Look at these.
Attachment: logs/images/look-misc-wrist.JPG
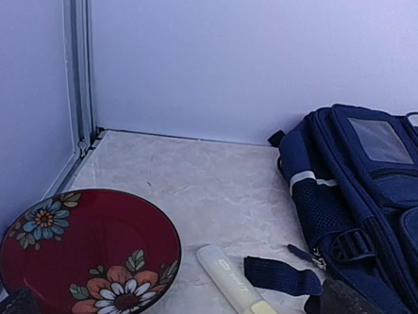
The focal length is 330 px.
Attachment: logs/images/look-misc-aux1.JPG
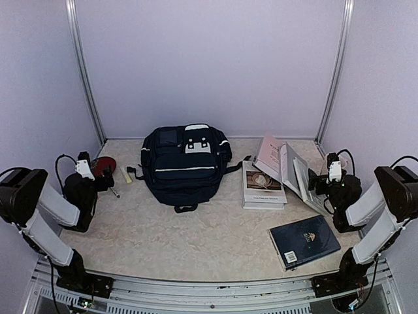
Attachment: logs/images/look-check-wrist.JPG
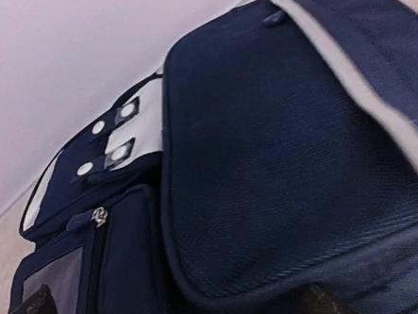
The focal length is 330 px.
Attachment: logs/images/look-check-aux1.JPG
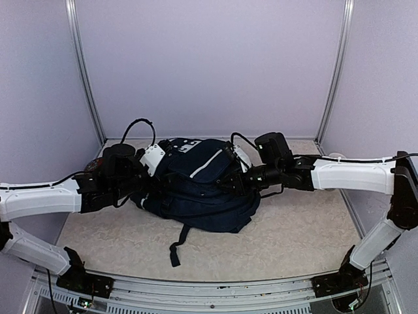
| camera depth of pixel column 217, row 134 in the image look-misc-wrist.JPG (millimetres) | 513 |
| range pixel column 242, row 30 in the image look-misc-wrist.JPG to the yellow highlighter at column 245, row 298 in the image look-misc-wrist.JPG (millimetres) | 337 |
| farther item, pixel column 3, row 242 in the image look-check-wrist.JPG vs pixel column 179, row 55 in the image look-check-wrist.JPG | pixel column 3, row 242 in the image look-check-wrist.JPG |
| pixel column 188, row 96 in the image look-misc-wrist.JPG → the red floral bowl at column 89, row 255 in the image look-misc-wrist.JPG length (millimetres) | 286 |
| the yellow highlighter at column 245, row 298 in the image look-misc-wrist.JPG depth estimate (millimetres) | 246 |
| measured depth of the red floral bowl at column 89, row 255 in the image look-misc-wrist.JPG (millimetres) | 268 |
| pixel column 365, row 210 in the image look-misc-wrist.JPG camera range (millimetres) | 286 |
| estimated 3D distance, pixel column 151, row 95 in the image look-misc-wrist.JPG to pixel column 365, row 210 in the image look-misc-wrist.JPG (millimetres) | 336 |
